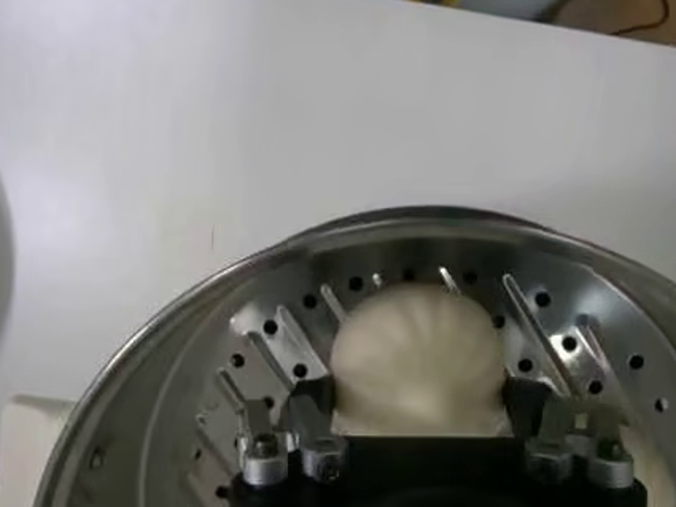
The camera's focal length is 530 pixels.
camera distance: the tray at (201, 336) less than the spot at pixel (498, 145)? Yes.
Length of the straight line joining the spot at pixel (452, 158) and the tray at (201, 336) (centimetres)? Approx. 22.5 centimetres.
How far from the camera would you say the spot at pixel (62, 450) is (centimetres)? Approx. 19.2 centimetres.
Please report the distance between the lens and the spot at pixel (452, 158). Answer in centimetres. Approx. 38.1 centimetres.
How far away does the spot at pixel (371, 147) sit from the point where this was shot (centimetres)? Approx. 38.7 centimetres.
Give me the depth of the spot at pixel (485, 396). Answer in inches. Approx. 8.4 inches.
